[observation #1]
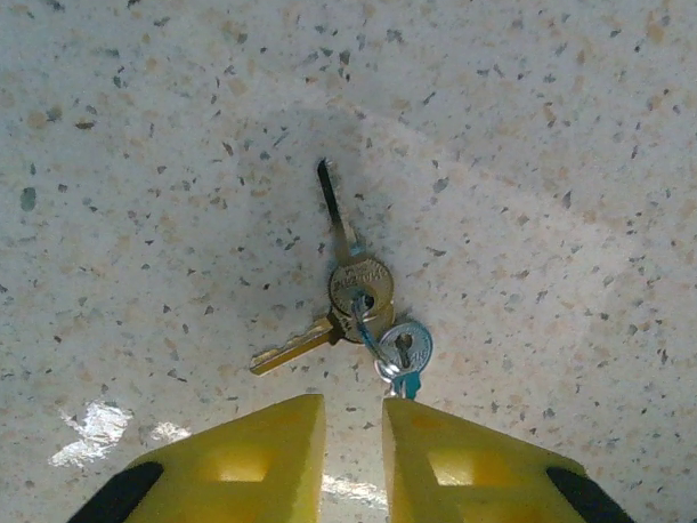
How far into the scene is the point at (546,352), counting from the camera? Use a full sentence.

Seen from the camera, the point at (546,352) lies at a depth of 4.8 inches.

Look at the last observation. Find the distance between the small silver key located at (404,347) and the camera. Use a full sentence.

Seen from the camera, the small silver key located at (404,347) lies at a depth of 4.4 inches.

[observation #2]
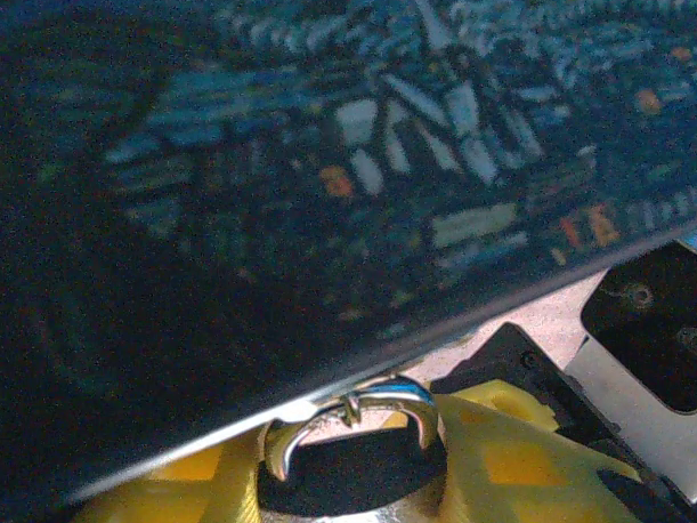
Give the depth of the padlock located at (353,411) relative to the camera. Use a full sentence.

Looking through the camera, the padlock located at (353,411) is about 2.8 inches away.

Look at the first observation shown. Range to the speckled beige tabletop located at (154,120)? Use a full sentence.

The speckled beige tabletop located at (154,120) is at a depth of 3.9 inches.

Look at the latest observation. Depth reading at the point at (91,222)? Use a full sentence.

The range from the camera to the point at (91,222) is 2.5 inches.

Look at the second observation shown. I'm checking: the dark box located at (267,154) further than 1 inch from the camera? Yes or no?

yes

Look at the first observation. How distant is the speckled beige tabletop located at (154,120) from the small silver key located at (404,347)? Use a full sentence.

distance from the small silver key located at (404,347) to the speckled beige tabletop located at (154,120) is roughly 3.1 inches

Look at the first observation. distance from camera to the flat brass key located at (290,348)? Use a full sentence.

Measured from the camera, the flat brass key located at (290,348) is 4.4 inches away.

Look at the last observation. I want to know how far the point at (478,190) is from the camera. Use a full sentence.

In camera coordinates, the point at (478,190) has a depth of 2.8 inches.

